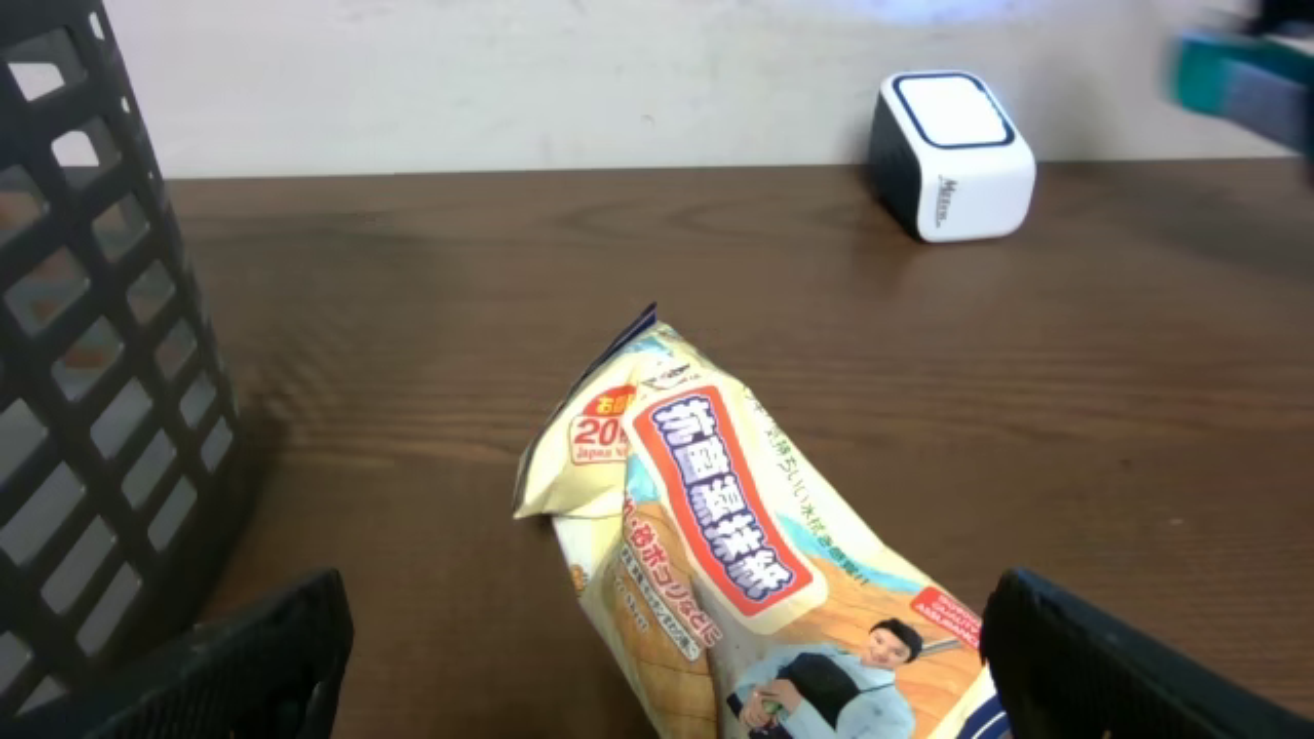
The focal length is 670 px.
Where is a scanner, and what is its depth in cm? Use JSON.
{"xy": [949, 152], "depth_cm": 44.5}
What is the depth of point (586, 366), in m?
0.365
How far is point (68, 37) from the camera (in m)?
0.182
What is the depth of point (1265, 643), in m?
0.243
